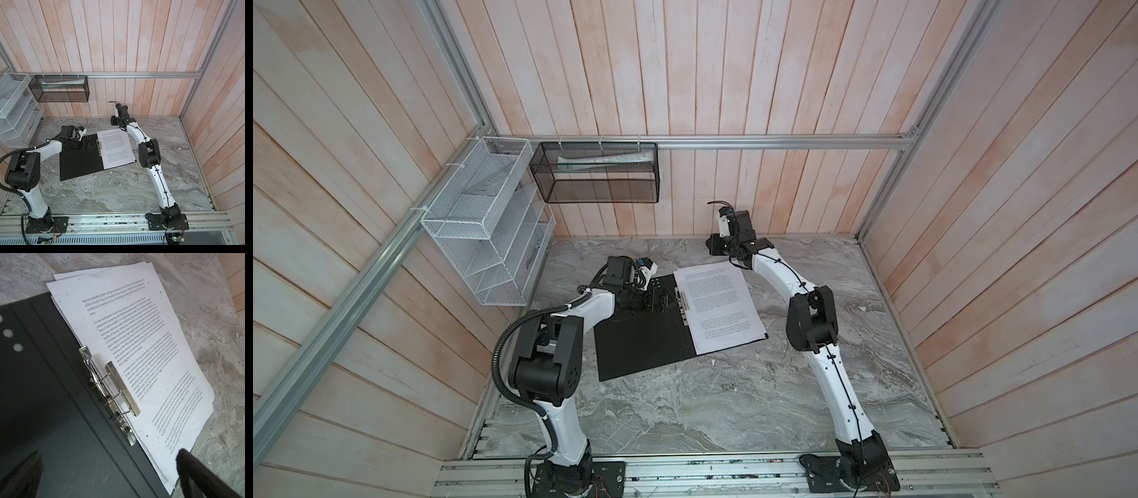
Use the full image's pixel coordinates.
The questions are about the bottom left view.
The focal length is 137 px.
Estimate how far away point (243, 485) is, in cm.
32.9
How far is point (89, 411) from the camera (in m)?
0.160
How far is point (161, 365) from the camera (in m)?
0.240
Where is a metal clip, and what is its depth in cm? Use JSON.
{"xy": [120, 388], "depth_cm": 15.9}
